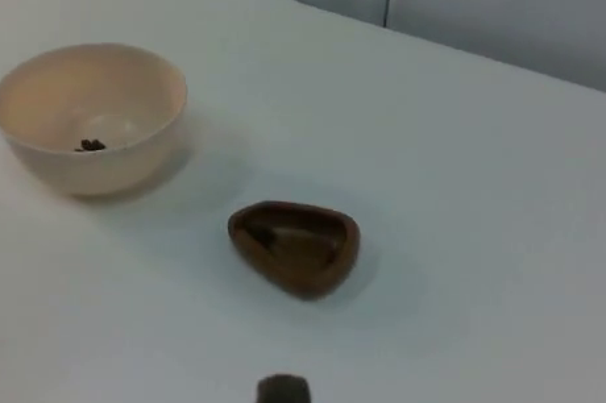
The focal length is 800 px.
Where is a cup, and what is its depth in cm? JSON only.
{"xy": [294, 246], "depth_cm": 56.9}
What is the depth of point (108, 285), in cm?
55.0
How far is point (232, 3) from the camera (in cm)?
84.1
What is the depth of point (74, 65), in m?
0.650
